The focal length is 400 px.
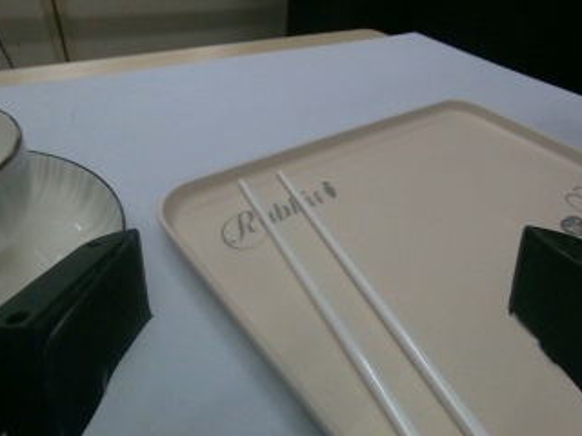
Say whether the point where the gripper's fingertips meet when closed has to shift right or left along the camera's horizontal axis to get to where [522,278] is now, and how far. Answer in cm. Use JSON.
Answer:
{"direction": "right", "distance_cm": 4.4}

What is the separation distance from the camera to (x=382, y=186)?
312mm

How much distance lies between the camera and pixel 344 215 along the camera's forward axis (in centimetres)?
27.9

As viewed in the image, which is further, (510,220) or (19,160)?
(510,220)

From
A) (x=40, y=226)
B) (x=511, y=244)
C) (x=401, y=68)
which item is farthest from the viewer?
(x=401, y=68)

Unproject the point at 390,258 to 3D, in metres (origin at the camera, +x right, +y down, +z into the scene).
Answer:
(0.063, 0.026, 0.251)

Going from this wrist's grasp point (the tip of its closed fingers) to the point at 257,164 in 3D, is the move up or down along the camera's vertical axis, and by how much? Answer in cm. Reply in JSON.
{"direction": "up", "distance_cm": 4.8}

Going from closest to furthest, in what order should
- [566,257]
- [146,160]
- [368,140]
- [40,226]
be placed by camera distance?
1. [566,257]
2. [40,226]
3. [146,160]
4. [368,140]

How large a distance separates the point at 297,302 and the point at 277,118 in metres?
0.216

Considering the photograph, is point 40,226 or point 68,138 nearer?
point 40,226

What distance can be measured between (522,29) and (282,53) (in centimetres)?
59.9

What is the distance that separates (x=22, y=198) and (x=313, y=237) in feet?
0.525

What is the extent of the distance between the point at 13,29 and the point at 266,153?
1345 millimetres

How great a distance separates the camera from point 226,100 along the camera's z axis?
397 millimetres

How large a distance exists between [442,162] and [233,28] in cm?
158.6

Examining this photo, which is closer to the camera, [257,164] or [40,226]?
[40,226]

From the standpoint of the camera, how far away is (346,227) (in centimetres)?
26.9

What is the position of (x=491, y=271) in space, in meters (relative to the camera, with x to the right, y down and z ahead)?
(0.130, 0.035, 0.254)

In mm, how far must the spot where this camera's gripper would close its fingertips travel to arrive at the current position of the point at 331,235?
148

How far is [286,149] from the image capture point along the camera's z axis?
315 millimetres

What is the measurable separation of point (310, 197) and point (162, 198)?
103 millimetres

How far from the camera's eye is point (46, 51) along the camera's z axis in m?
1.312

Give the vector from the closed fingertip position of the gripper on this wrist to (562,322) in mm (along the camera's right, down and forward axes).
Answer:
(45, 13, -35)

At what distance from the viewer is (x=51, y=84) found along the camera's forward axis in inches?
14.87

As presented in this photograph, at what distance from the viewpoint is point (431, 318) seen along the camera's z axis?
220mm

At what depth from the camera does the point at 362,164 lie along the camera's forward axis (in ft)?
1.091

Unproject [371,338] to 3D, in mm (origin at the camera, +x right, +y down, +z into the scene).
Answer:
(42, 63, 205)
